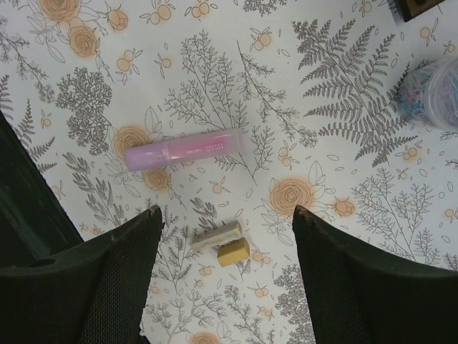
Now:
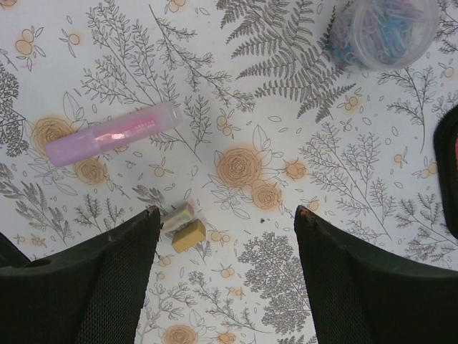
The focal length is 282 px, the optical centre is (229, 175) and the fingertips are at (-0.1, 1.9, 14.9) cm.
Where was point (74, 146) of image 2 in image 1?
[148, 154]
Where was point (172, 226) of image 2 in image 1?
[221, 240]
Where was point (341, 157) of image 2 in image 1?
[391, 202]
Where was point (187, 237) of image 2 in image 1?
[233, 253]
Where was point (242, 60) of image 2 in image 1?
[313, 100]
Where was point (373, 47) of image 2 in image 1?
[444, 108]
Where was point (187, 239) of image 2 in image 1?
[232, 255]
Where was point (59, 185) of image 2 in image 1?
[126, 186]
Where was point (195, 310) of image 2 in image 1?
[224, 322]
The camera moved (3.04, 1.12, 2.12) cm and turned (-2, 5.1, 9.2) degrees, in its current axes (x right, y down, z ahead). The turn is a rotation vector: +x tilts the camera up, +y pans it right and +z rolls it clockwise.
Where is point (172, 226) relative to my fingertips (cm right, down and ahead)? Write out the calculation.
Same point in image 1: (221, 240)
Lens distortion: small
Corrected for the turn = (221, 240) rotated by (2, -5.1, -9.2) degrees = (206, 232)
Parallax in x = 206 - 172 = 34 px
Pixels from centre = 206 - 229 = -23 px
Depth = (focal length * move right - pixels from centre * move ahead) / parallax = (282 * 3.04 - (-23) * 2.12) / 34 = (857.28 - (-48.76)) / 34 = 906.04 / 34 = 26.6 cm
Right of the camera = (x - centre x) * depth / focal length = (172 - 229) * 26.6 / 282 = -5.4 cm
Down from the camera = (y - centre y) * depth / focal length = (226 - 175) * 26.6 / 282 = 4.8 cm
From the fingertips = (right, down, depth) - fingertips = (-5.4, 4.8, 26.6) - (-0.1, 1.9, 14.9) = (-5.3, 2.9, 11.7) cm
Would closing now pinch that exact spot? no
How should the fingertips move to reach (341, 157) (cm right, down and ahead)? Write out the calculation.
Same point in image 1: (391, 202)
Lens distortion: small, but the shift is too small to rely on once the turn is undone
Depth by eye ≈ 27.9 cm
Right of the camera = (x - centre x) * depth / focal length = (341 - 229) * 27.9 / 282 = 11.1 cm
Down from the camera = (y - centre y) * depth / focal length = (157 - 175) * 27.9 / 282 = -1.8 cm
From the fingertips = (right, down, depth) - fingertips = (11.1, -1.8, 27.9) - (-0.1, 1.9, 14.9) = (11.2, -3.7, 13.0) cm
Would closing now pinch that exact spot? no
